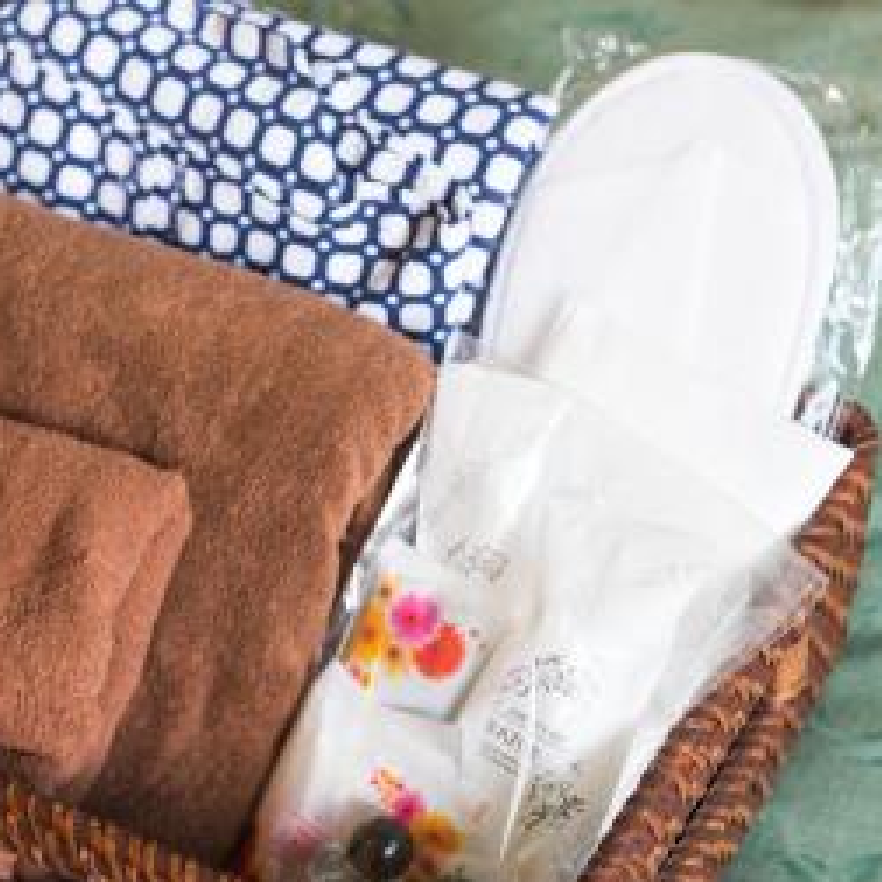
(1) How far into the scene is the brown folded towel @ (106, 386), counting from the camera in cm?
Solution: 116.4 cm
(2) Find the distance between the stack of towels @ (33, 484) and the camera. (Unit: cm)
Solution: 113.1 cm
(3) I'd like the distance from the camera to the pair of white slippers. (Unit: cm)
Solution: 119.2 cm
